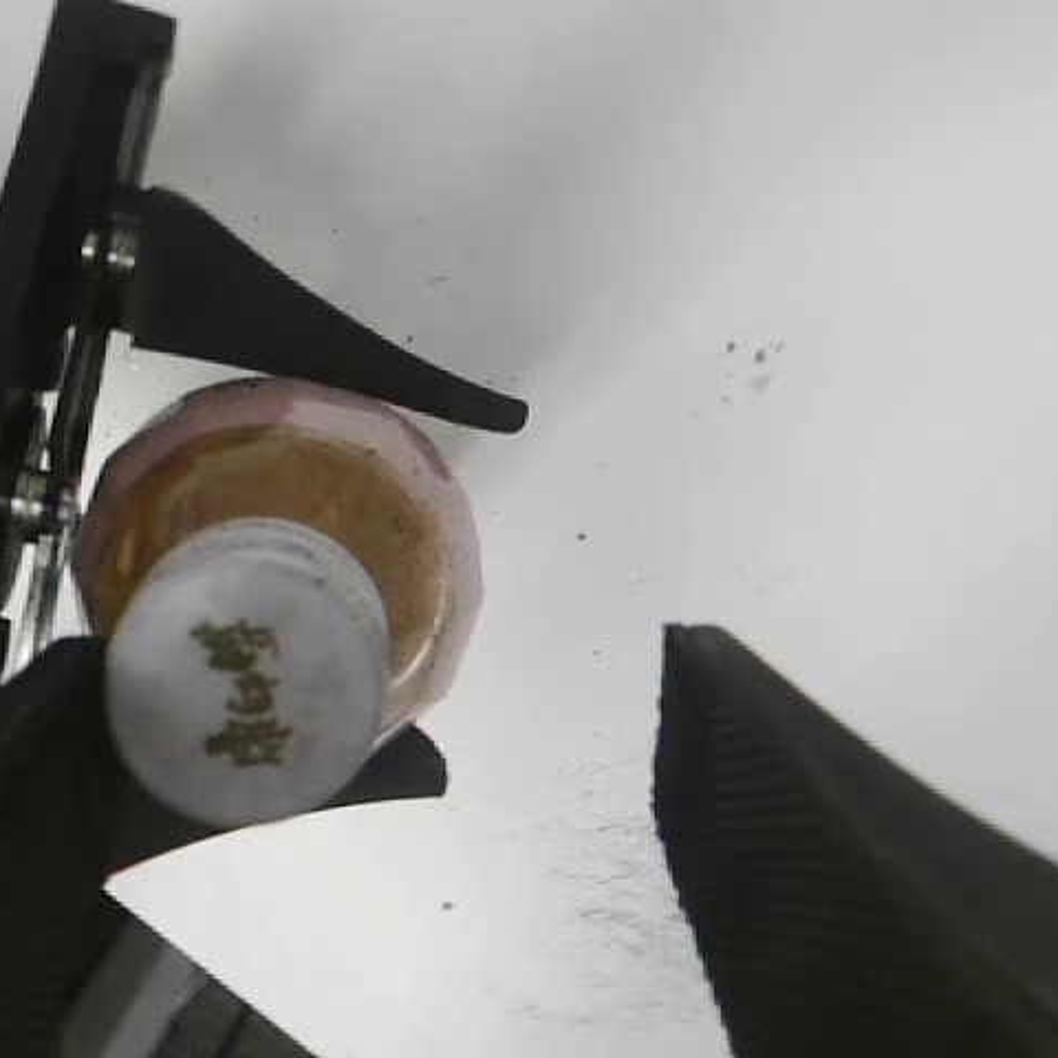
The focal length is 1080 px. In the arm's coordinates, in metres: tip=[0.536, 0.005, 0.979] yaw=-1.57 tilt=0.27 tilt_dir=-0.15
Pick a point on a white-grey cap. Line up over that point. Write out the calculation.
White-grey cap: pixel (247, 697)
Going straight down, the gripper lands at: (394, 715)
Error right in the picture ≈ -0.016 m
Error up in the picture ≈ 0.004 m
Picture right, in the arm's axes = (cos(yaw), sin(yaw)) = (cos(-1.57), sin(-1.57)) = (0.001, -1.000)
Picture up, in the arm's axes = (-sin(yaw), cos(yaw)) = (1.000, 0.001)
Move = error right × picture right + error up × picture up = -0.016 × (0.001, -1.000) + 0.004 × (1.000, 0.001) = (0.004, 0.016) m
Goal = tip + move = (0.536, 0.005) + (0.004, 0.016) = (0.540, 0.021) m
Length of the move = √(0.004² + 0.016²) = 0.016 m
Lined up to begin with (within 0.02 m)? 0.016 < 0.02, so yes
